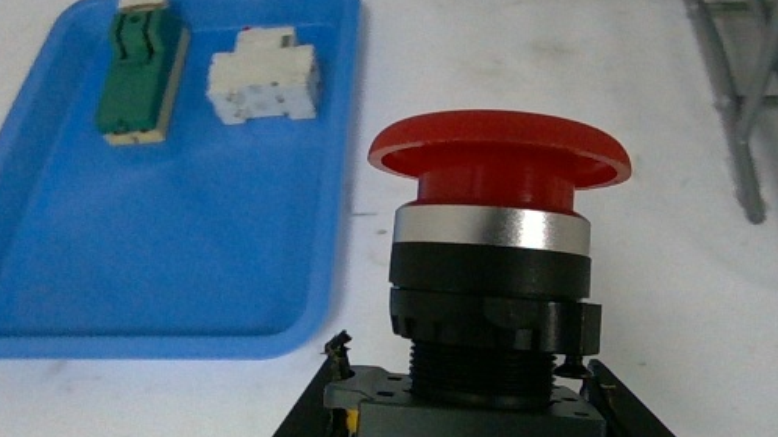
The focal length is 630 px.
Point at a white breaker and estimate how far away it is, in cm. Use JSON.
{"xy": [267, 78], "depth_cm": 46.4}
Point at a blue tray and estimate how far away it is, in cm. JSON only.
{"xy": [180, 247], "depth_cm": 42.9}
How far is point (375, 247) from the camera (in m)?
0.415
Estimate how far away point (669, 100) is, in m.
0.452
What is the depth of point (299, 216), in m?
0.430
